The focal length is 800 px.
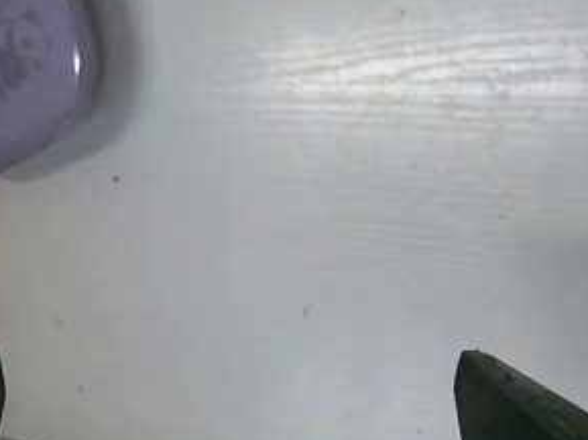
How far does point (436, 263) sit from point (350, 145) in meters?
0.062

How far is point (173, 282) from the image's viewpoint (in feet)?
1.325

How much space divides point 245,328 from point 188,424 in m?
0.069

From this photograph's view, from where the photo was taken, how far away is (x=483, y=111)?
31.6 cm

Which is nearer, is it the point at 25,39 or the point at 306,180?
the point at 306,180

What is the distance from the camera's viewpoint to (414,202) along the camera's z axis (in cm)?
33.5

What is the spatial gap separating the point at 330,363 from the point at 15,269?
0.207m

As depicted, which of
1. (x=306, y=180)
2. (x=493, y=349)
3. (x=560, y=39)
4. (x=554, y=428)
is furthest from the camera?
(x=306, y=180)

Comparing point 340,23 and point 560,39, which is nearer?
point 560,39

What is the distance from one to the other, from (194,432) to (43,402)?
0.112 metres

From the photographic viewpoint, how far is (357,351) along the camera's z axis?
0.358m

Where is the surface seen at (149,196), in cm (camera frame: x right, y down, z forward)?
(-7.3, -1.2, 40.3)

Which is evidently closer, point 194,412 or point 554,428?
point 554,428

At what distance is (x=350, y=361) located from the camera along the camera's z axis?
360 millimetres

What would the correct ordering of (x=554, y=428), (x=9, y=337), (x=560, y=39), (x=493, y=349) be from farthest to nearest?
1. (x=9, y=337)
2. (x=493, y=349)
3. (x=560, y=39)
4. (x=554, y=428)

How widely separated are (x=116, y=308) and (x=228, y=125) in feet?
0.406

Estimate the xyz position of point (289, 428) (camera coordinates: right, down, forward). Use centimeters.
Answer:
(-0.2, 10.1, 38.2)

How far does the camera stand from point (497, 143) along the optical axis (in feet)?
1.034

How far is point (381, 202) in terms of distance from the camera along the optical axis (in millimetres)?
343

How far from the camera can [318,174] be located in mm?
355

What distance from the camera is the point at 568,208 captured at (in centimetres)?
30.6

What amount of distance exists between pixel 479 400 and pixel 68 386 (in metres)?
0.365

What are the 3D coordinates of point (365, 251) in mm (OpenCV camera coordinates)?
(31, 14, 349)
